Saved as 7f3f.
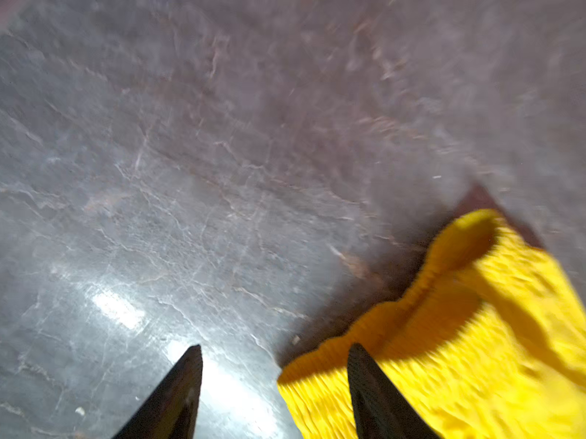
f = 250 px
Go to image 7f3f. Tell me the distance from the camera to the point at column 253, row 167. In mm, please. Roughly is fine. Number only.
154

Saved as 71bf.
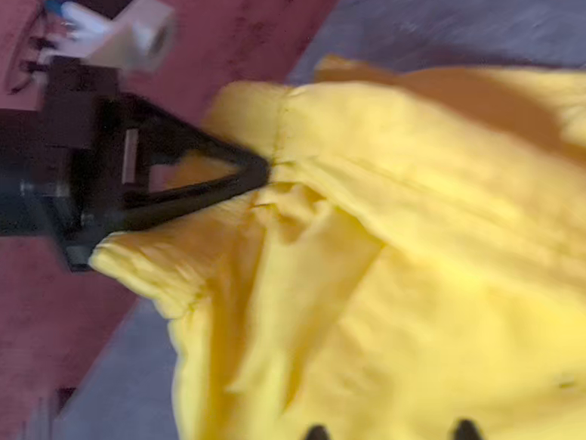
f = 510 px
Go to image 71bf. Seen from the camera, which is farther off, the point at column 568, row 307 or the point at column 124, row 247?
point at column 124, row 247

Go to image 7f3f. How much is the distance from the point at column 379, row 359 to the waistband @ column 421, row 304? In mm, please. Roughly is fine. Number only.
47

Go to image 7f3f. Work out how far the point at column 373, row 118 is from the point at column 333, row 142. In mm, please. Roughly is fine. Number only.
32

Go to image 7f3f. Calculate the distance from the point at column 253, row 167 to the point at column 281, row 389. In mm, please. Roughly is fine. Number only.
132

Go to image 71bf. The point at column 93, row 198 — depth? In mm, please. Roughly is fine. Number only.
250

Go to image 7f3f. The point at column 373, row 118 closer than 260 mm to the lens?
Yes.

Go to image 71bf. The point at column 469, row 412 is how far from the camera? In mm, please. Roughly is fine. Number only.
219

